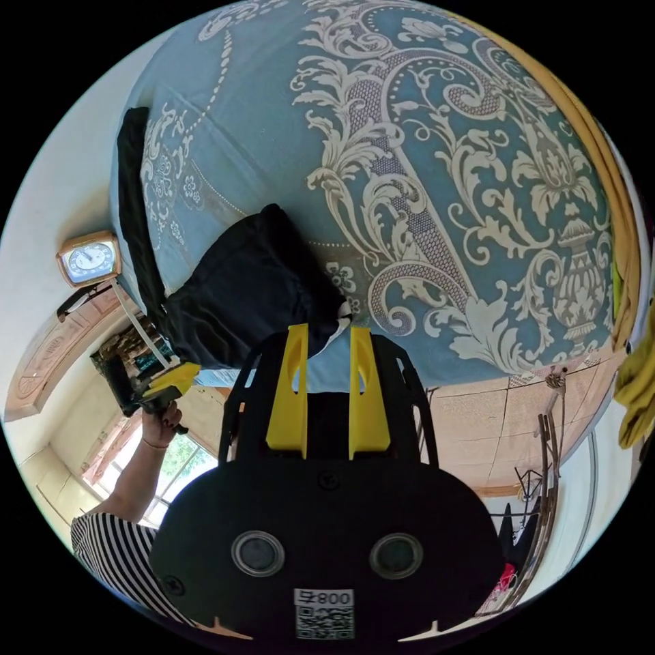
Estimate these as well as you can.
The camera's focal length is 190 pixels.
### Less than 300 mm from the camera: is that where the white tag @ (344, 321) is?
Yes

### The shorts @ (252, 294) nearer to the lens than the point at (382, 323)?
No

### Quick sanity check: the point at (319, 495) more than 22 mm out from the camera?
Yes

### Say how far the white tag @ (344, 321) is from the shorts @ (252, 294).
110 mm

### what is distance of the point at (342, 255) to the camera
142 mm

